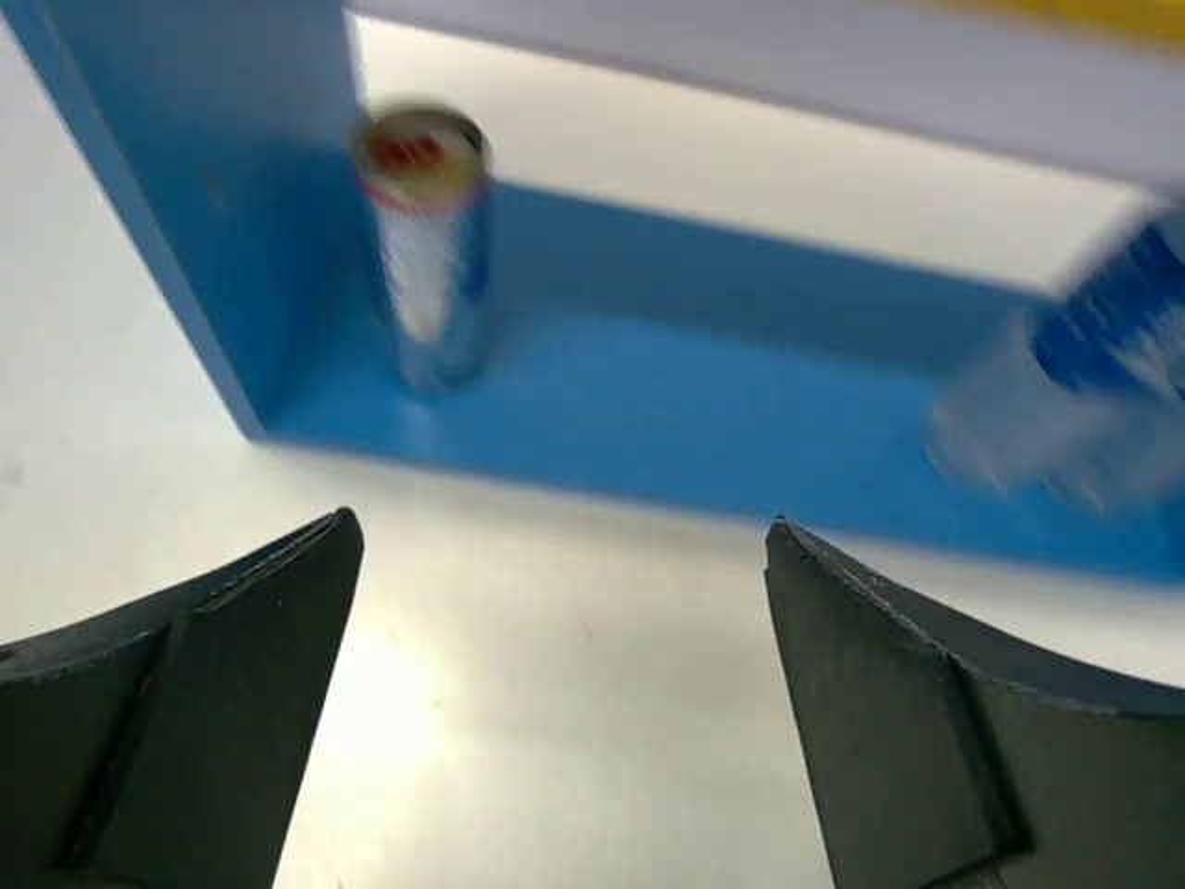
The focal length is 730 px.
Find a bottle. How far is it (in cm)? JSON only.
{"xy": [1047, 402], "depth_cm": 32.2}
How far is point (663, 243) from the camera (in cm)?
45.1
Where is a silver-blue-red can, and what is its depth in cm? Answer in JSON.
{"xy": [421, 156], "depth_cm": 26.8}
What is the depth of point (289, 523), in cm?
34.2
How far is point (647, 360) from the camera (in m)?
0.407
